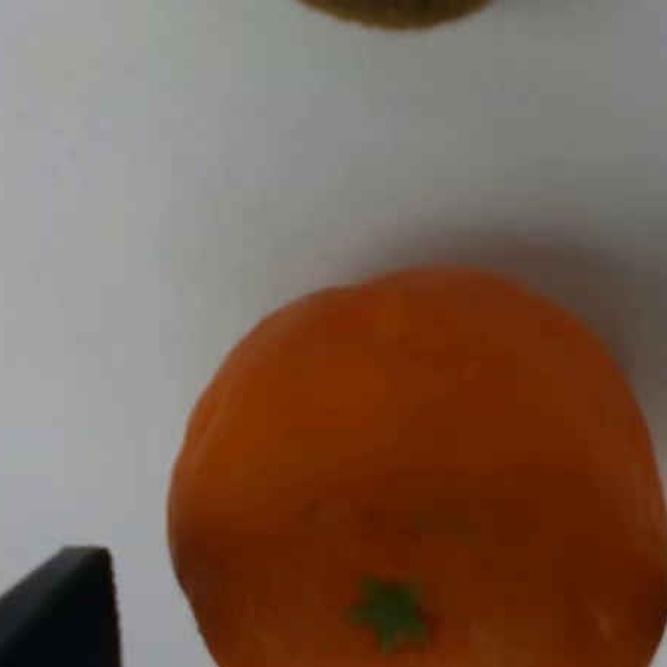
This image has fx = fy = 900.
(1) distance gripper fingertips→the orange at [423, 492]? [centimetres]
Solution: 1.3 centimetres.
